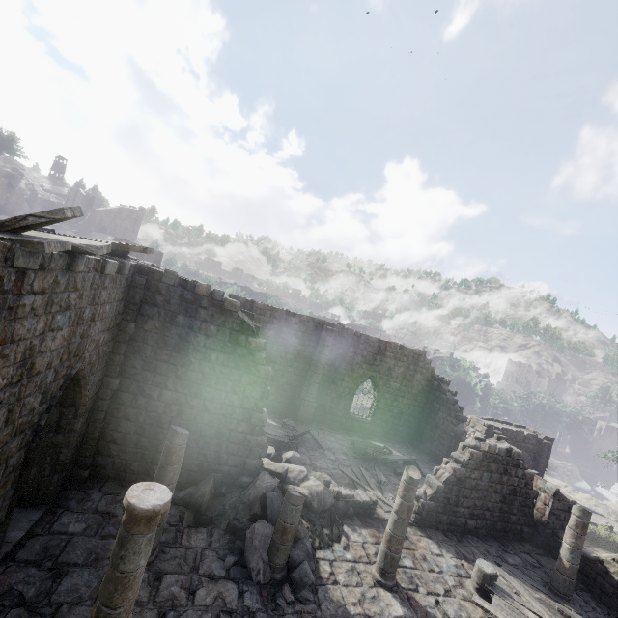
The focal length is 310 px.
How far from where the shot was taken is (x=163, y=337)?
10.2m

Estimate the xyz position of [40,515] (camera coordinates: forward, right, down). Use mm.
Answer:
(7914, -6888, 5280)

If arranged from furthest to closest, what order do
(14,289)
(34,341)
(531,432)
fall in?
(531,432) > (34,341) > (14,289)

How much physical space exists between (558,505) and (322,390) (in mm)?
13218

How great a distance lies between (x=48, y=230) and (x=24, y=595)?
8042 millimetres

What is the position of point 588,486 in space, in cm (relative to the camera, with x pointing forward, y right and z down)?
(5488, 4964, 3147)

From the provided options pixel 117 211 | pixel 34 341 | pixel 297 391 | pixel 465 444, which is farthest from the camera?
pixel 117 211

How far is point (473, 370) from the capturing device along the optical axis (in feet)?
213

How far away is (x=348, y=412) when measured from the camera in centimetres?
2203

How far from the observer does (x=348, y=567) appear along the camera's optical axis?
938 cm

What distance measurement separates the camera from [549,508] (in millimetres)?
13727

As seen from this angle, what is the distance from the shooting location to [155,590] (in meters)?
7.03

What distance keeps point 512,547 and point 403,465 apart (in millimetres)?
6104

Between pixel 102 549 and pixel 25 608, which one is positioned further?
pixel 102 549

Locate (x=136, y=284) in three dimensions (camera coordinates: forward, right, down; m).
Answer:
(9.67, -5.40, -0.77)

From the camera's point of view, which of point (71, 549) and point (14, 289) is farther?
point (71, 549)

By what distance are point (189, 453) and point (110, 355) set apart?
13.6 ft

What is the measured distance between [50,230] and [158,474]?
6.83 meters

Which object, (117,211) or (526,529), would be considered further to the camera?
(117,211)

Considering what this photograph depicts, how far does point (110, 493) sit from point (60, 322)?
6.30m

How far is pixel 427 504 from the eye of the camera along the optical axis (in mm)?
12570

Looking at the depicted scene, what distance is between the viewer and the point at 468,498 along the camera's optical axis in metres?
13.1

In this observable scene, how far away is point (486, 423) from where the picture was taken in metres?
23.4
